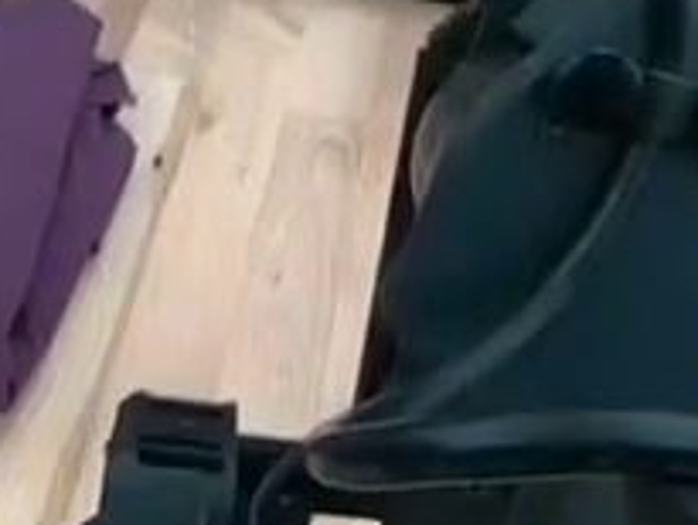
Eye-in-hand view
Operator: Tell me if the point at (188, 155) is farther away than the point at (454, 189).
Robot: yes
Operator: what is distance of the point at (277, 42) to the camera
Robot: about 65.9 centimeters
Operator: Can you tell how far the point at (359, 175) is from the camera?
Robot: about 59.9 centimeters
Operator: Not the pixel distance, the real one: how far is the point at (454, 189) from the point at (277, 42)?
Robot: about 50.0 centimeters
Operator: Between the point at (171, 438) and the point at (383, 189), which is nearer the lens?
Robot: the point at (171, 438)
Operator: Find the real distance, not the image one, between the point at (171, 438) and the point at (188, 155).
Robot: about 32.2 centimeters
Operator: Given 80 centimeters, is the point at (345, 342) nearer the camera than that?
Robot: yes
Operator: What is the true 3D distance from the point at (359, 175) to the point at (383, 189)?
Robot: about 1.5 centimeters
